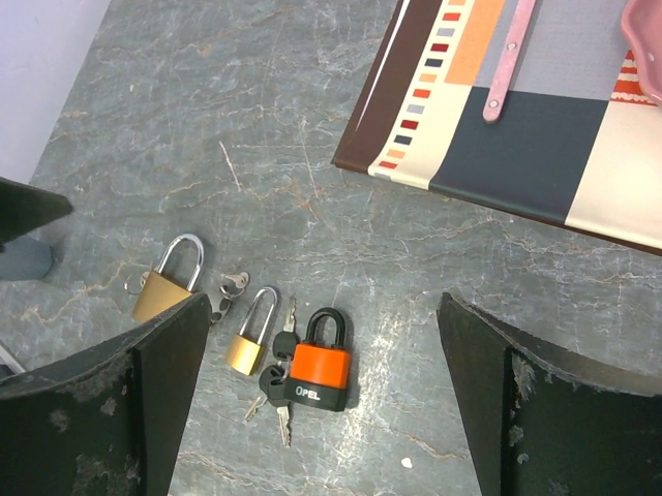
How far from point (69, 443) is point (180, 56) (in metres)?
0.520

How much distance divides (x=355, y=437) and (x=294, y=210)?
0.191 metres

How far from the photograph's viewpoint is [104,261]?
46.7 centimetres

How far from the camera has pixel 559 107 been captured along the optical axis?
0.907 feet

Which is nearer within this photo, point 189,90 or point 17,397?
point 17,397

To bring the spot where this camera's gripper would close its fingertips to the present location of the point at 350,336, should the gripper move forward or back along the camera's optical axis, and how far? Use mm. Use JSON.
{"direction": "forward", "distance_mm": 160}

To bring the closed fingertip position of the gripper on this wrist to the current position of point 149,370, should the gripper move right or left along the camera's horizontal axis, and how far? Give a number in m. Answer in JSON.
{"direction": "left", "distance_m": 0.043}

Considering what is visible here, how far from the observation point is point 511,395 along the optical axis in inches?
3.60

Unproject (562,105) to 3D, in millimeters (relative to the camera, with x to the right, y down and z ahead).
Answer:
(161, -99, 276)

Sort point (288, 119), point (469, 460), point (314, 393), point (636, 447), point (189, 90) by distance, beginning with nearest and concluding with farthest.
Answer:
1. point (636, 447)
2. point (469, 460)
3. point (314, 393)
4. point (288, 119)
5. point (189, 90)

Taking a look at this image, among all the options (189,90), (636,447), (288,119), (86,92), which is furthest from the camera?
(86,92)

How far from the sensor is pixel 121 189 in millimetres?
484

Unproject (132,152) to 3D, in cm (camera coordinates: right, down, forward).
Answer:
(-24.0, -11.8, 49.0)

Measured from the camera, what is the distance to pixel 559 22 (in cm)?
28.9

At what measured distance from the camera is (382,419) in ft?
0.932

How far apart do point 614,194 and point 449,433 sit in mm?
184

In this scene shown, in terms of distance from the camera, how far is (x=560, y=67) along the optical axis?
0.282 m

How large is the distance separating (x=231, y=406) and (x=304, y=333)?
0.306 feet

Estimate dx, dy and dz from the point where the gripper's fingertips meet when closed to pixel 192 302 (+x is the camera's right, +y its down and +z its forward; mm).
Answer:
(-44, -3, -14)

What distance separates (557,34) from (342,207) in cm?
20.1

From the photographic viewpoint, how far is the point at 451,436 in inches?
10.31

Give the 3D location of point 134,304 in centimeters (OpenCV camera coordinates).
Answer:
(-19.5, 5.6, 40.4)

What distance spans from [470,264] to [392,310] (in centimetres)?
6.5

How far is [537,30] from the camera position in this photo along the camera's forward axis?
295mm

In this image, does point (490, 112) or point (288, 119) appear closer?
point (490, 112)

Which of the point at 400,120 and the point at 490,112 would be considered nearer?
the point at 490,112

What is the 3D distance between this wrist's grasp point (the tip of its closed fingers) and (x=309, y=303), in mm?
185
